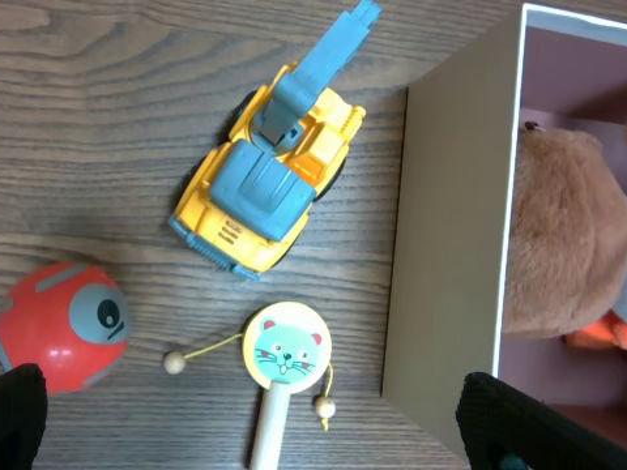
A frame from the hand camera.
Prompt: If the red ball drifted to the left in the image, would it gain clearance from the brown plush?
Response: Yes

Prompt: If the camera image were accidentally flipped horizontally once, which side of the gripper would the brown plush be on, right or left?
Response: Left

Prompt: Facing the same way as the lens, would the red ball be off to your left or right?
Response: Left

